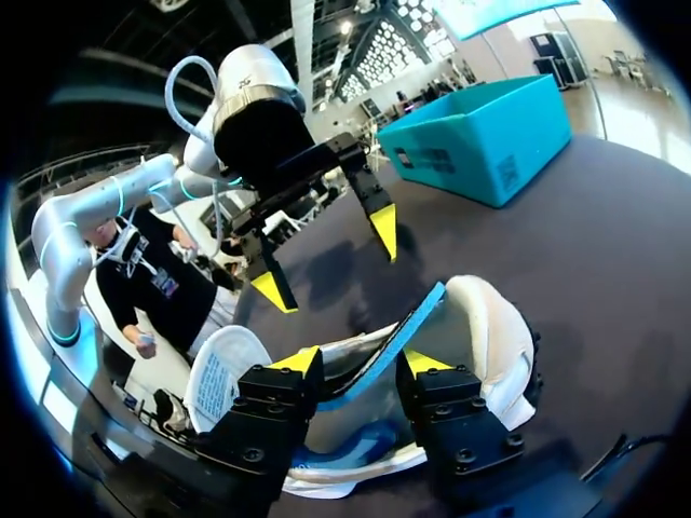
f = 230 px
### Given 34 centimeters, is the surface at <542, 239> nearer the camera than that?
Yes

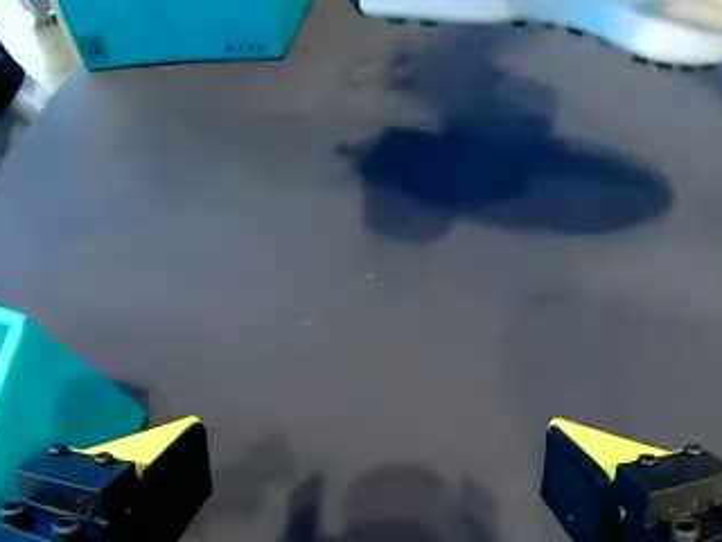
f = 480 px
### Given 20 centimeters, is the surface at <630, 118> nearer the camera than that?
No

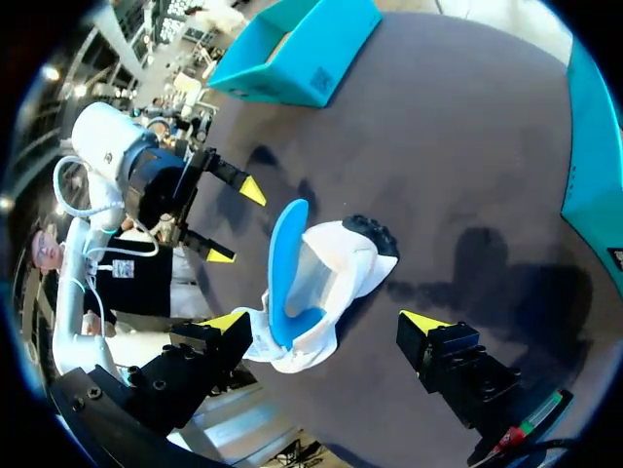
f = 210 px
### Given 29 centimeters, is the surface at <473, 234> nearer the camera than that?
Yes

